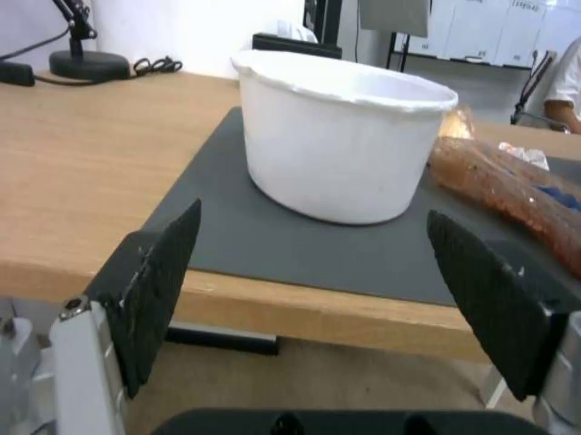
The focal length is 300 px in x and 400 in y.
Input: Which is closest to the camera between the white bowl @ (342, 136) and the spot at pixel (164, 365)? Use a full sentence.
Output: Out of the white bowl @ (342, 136) and the spot at pixel (164, 365), closest to the camera is the white bowl @ (342, 136).
Input: Estimate the camera's range to the spot at pixel (451, 81). Measure in cm. No need to be exact. Use a full sentence.
Output: The distance from the camera to the spot at pixel (451, 81) is 277 cm.
Input: The spot at pixel (218, 365): more than 200 cm from the lens or not? Reply YES or NO.
Output: NO.
Input: I need to know if the spot at pixel (138, 329) is closer than 4 cm to the camera. Reply YES or NO.
Output: NO.
Input: The spot at pixel (554, 262) is it farther from camera than the spot at pixel (200, 142)? Reply YES or NO.
Output: NO.
Input: Depth reading at the spot at pixel (331, 130), in cm? No need to be exact. Use a full sentence.
Output: The z-distance from the camera to the spot at pixel (331, 130) is 23 cm.
Input: How distant is the spot at pixel (554, 262) from the white bowl @ (342, 136), in cm? No need to be exact. Use a full sentence.
Output: As the crow flies, the white bowl @ (342, 136) to the spot at pixel (554, 262) is 22 cm.
Input: I'd like to know the distance between the spot at pixel (218, 365) and the spot at pixel (451, 81). Measure in cm. No need to be exact. Use a full sentence.
Output: The spot at pixel (218, 365) and the spot at pixel (451, 81) sit about 281 cm from each other.
